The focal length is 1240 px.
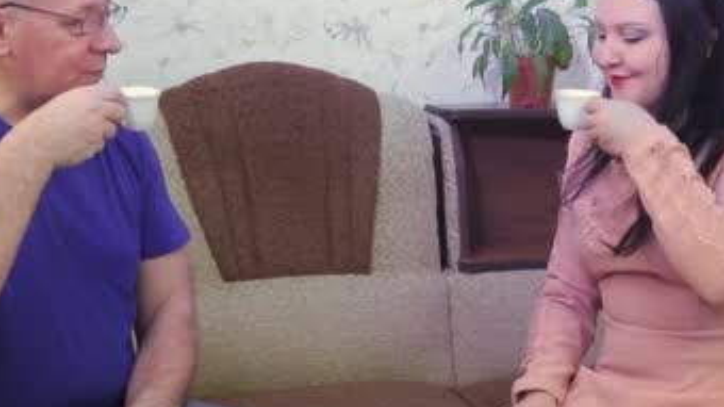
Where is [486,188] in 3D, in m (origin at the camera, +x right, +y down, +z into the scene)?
(0.29, -0.03, 2.90)

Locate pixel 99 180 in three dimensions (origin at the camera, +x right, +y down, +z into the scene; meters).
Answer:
(-0.39, -0.04, 1.86)

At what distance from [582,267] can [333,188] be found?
2.41 ft

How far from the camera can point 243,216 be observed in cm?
257

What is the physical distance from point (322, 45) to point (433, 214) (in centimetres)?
50

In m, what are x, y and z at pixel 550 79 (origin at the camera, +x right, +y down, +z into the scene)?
(0.43, -0.28, 2.81)

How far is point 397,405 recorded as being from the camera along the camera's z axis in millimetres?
2375

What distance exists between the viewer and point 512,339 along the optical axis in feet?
8.74

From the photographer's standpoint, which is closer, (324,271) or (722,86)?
(722,86)

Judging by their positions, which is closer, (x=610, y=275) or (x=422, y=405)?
(x=610, y=275)

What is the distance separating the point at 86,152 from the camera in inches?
62.3

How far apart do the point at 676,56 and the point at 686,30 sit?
0.04m

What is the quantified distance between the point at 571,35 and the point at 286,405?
1226 mm

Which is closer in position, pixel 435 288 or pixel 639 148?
pixel 639 148

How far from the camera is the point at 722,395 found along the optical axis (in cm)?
181

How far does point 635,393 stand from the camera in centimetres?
185

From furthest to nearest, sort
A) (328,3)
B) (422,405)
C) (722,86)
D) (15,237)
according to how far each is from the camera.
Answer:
1. (328,3)
2. (422,405)
3. (722,86)
4. (15,237)

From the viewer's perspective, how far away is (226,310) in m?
2.52

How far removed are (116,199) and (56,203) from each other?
12 cm

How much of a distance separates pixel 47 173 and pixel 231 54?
1.30 meters

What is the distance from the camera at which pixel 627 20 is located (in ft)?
6.14

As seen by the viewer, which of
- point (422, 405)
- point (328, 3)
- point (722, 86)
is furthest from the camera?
point (328, 3)

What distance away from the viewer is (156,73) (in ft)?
9.14
